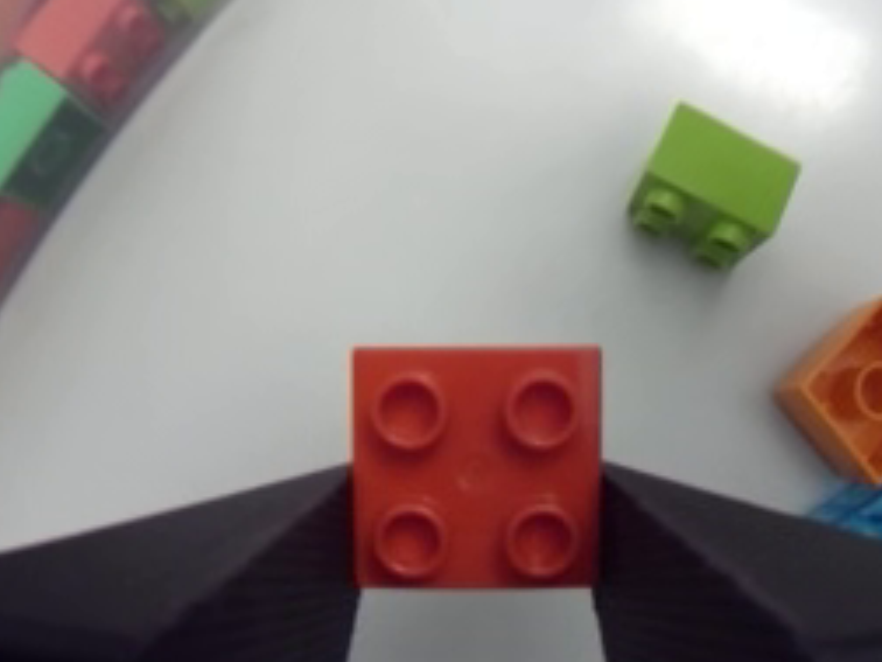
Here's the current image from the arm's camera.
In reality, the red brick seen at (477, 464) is 0.03 metres wide.
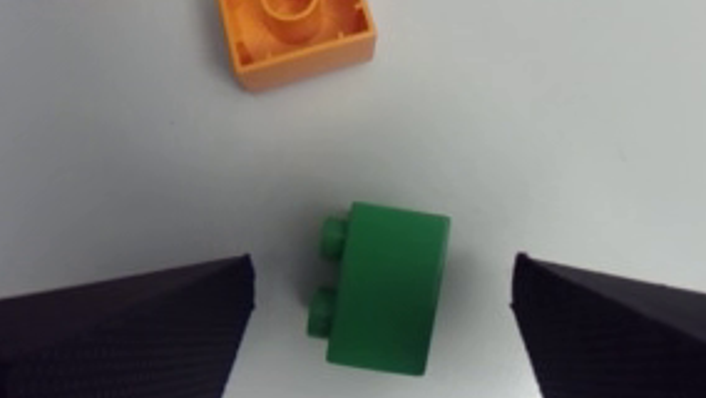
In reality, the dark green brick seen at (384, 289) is 0.02 metres wide.
